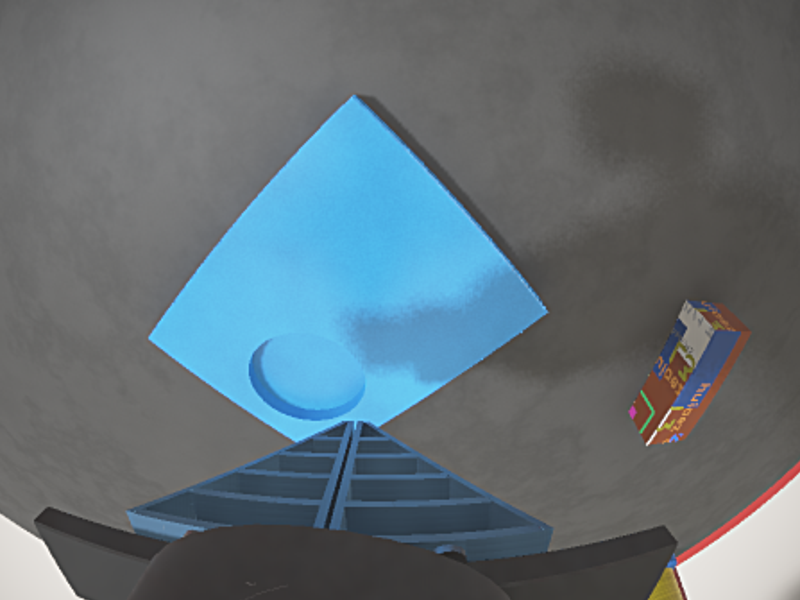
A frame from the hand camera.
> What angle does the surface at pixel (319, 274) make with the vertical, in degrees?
90°
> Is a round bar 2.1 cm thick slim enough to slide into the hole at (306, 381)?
yes
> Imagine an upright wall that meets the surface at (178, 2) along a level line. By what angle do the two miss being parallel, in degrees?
90°
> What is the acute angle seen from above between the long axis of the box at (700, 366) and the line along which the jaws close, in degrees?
85°
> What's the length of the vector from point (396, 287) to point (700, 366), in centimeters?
12.5 cm
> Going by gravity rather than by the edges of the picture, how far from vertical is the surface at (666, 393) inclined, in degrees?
1°
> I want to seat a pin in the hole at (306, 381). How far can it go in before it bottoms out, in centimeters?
0.6 cm
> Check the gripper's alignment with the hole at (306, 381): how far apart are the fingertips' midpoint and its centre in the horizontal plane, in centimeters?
2.3 cm
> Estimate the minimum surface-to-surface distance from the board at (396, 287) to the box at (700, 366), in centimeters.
6.9 cm
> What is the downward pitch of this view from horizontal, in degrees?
59°
